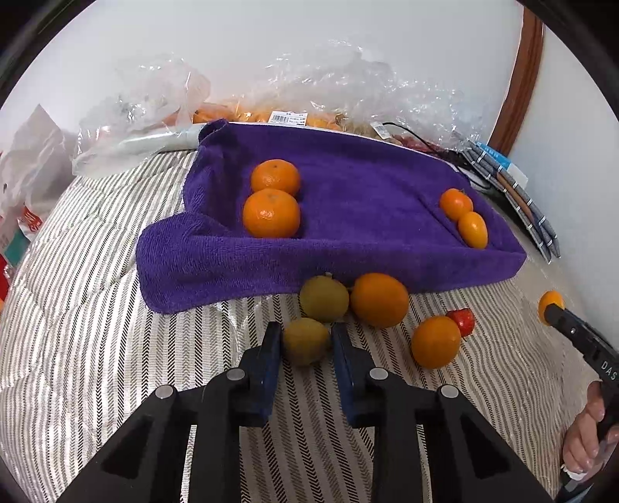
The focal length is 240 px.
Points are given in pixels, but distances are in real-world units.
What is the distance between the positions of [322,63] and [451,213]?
1.134ft

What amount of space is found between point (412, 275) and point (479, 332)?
84 mm

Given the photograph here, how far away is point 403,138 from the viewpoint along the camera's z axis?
1.253ft

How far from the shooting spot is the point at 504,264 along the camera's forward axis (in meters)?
0.177

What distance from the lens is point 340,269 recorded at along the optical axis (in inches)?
5.37

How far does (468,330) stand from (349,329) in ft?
0.291

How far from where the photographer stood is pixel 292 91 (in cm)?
32.2

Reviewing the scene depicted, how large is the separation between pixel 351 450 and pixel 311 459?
0.067 ft

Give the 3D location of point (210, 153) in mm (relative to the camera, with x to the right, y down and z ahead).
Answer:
(-80, -97, 172)

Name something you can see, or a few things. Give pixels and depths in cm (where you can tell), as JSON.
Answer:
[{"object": "bed", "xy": [96, 348]}, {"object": "purple towel", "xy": [348, 216], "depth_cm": 20.3}, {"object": "greenish fruit", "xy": [305, 341], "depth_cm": 11.1}]

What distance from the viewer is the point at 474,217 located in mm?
200

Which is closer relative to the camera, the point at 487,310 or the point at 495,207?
the point at 487,310

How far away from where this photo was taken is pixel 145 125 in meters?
0.178

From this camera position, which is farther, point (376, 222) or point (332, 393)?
point (376, 222)

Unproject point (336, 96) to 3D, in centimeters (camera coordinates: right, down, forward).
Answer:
(5.3, -30.3, 34.0)

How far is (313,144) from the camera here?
266 millimetres

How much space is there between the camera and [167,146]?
24.0 centimetres

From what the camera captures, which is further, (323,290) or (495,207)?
(495,207)
